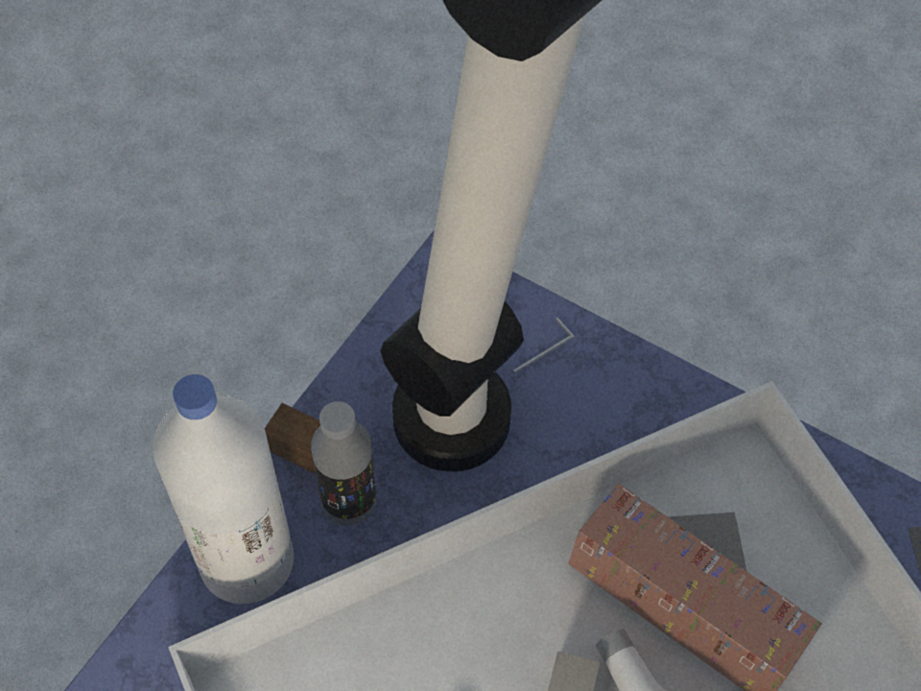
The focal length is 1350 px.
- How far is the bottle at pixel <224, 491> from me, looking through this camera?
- 104 cm.
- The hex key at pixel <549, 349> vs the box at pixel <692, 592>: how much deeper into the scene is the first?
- 22 cm.
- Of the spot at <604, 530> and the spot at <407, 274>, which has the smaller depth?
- The spot at <604, 530>.
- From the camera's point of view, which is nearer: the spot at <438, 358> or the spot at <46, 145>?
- The spot at <438, 358>.
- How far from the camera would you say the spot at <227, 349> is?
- 217 cm.
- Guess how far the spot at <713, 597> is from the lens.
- 116 cm.
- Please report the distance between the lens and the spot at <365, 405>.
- 134 cm.
